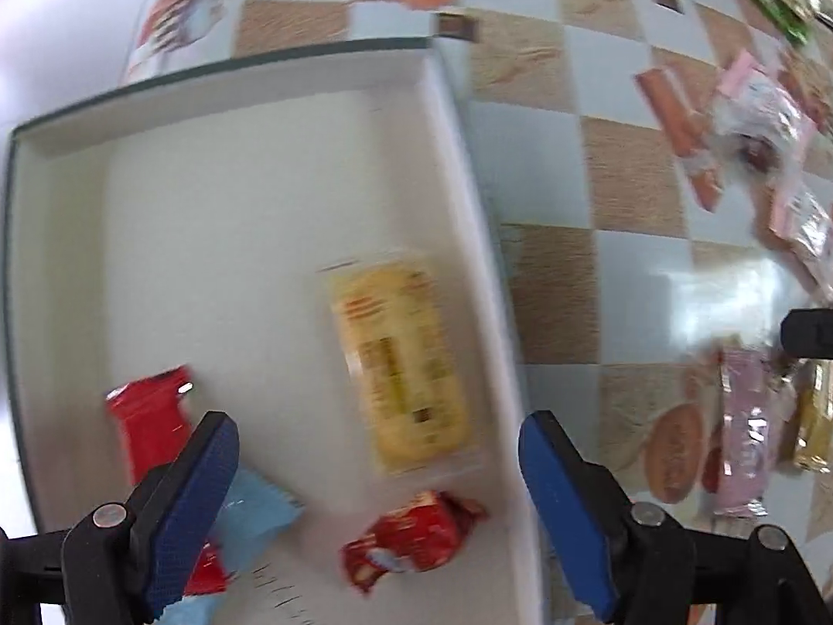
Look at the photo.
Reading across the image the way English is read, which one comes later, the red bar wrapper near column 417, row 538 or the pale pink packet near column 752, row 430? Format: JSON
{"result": "the pale pink packet"}
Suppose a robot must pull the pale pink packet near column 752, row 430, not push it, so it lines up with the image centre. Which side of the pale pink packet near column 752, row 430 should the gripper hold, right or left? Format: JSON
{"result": "left"}
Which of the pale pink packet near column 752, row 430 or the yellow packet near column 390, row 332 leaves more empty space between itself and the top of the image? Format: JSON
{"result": "the pale pink packet"}
